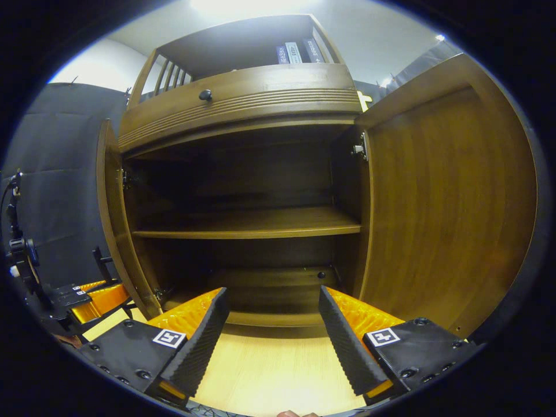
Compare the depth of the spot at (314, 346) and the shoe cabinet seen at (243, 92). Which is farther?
the spot at (314, 346)
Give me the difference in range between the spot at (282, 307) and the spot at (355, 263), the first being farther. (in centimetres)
10.2cm
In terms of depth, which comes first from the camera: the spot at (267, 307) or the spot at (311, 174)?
the spot at (267, 307)
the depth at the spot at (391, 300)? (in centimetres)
19.9cm
